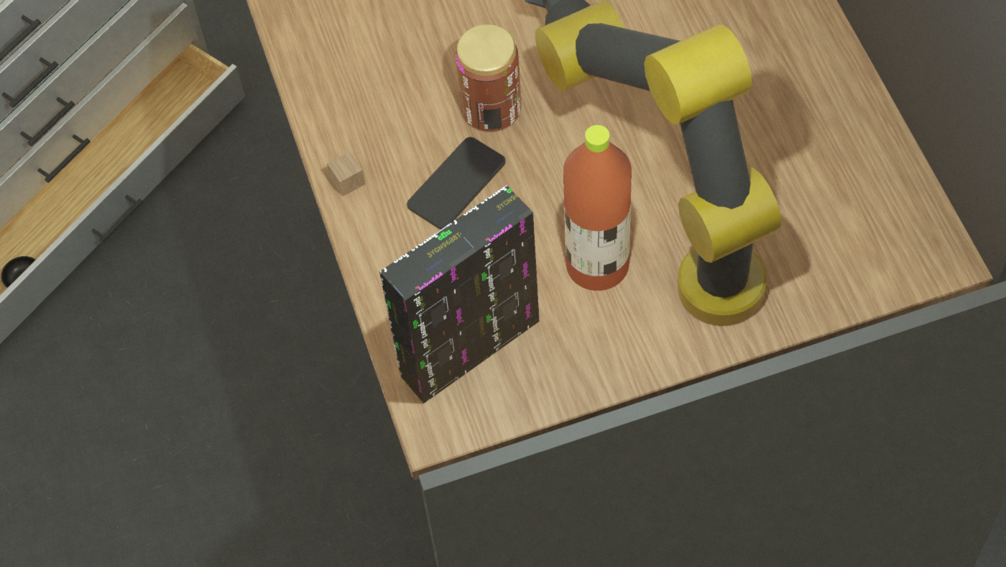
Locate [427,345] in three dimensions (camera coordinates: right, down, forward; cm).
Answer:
(-9.6, 7.8, 235.1)

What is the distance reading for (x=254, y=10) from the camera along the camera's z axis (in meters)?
2.821

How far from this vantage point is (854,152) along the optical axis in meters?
2.639

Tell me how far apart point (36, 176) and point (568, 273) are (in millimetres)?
1407

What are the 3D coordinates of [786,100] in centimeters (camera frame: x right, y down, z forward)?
(41.4, -26.7, 269.1)

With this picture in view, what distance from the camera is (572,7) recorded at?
2498 mm

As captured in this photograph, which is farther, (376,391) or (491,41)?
(376,391)

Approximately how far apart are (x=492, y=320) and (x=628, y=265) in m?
0.236

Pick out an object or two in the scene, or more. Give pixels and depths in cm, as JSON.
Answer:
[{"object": "jar", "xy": [488, 78], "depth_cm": 257.4}, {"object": "bottle", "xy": [597, 211], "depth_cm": 236.9}]

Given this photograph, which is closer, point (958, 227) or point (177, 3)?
point (958, 227)

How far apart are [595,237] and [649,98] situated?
1.194ft

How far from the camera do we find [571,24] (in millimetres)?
2451

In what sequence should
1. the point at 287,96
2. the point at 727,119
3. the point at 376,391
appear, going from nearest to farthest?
1. the point at 727,119
2. the point at 287,96
3. the point at 376,391

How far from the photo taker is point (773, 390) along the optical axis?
217.4 centimetres

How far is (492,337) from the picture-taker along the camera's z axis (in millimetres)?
2460

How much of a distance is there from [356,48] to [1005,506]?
145.0 centimetres

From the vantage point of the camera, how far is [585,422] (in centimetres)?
211.6

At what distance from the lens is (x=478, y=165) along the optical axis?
264.7cm
